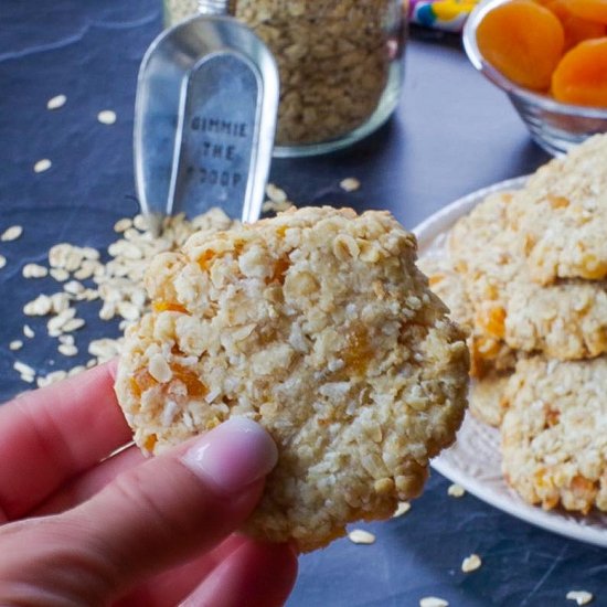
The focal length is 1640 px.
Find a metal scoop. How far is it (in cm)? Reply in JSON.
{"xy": [205, 121], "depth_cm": 53.9}
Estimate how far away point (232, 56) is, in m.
0.53
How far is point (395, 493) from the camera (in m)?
0.34
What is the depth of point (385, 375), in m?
0.34
